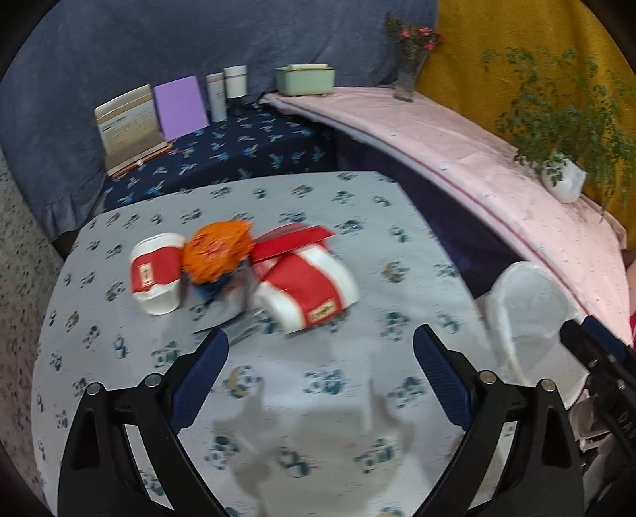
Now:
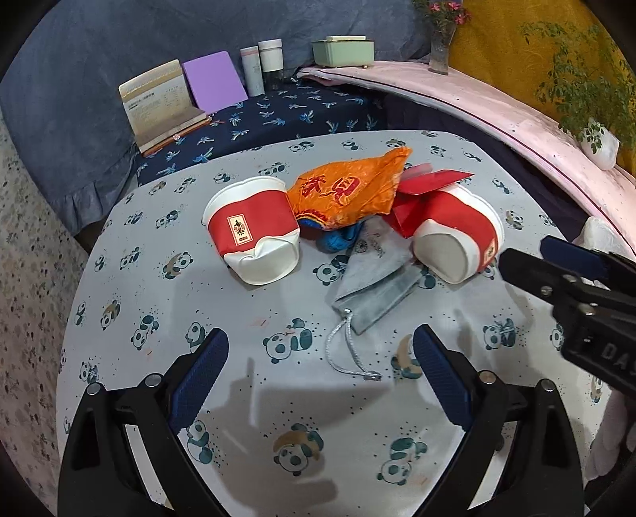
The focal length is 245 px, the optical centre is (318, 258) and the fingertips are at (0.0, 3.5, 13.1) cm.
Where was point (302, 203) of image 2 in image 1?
[187, 258]
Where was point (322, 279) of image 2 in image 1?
[193, 316]
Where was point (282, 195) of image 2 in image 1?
[175, 250]
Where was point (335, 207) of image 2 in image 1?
[202, 265]
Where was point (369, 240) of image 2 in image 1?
[223, 291]
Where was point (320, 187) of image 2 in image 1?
[200, 245]
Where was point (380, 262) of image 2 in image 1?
[222, 311]
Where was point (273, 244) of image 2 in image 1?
[160, 290]
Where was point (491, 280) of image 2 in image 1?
[331, 333]
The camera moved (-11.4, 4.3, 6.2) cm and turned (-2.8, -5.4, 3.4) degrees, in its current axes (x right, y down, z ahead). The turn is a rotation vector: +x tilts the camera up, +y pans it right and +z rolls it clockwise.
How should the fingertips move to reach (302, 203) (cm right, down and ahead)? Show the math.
In image 1: (187, 258)
Lens distortion: too large to triangulate
Depth by eye ≈ 20.8 cm
Right of the camera = (x − centre x) × depth / focal length = (302 − 318) × 20.8 / 245 = -1.4 cm
Down from the camera = (y − centre y) × depth / focal length = (203 − 258) × 20.8 / 245 = -4.7 cm
From the fingertips = (right, down, depth) − fingertips = (-1.4, -4.7, 20.8) − (0.0, 3.5, 13.1) = (-1.4, -8.2, 7.7) cm
Between the fingers? no
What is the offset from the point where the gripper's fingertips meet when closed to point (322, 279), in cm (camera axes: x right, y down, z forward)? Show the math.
In image 1: (193, 316)
Lens distortion: too large to triangulate
Depth by eye ≈ 19.4 cm
Right of the camera = (x − centre x) × depth / focal length = (322 − 318) × 19.4 / 245 = 0.3 cm
Down from the camera = (y − centre y) × depth / focal length = (279 − 258) × 19.4 / 245 = 1.7 cm
From the fingertips = (right, down, depth) − fingertips = (0.3, 1.7, 19.4) − (0.0, 3.5, 13.1) = (0.3, -1.8, 6.3) cm
Between the fingers? no
